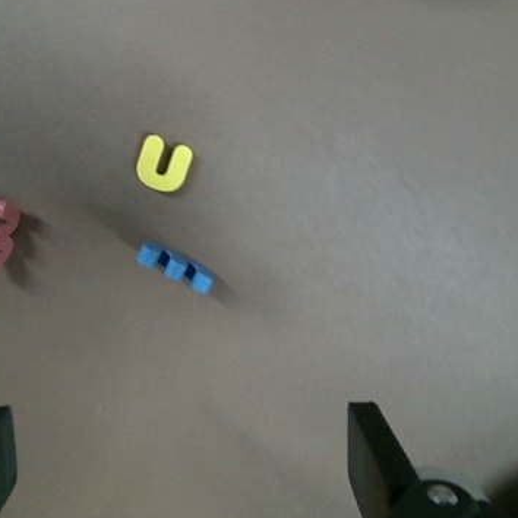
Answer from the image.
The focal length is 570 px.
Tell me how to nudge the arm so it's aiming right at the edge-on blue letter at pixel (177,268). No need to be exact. 1cm left; 2cm up.
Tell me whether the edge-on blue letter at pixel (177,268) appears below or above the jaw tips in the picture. Above.
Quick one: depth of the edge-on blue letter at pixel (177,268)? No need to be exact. About 26cm.
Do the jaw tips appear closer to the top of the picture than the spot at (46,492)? Yes.
